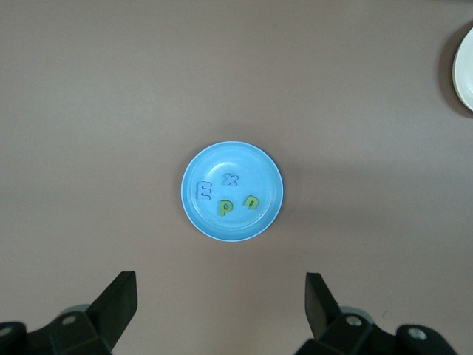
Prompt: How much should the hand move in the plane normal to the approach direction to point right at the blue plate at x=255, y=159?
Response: 4.2 cm to the right, 6.8 cm up

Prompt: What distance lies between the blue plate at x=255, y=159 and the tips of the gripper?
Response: 42.2 cm

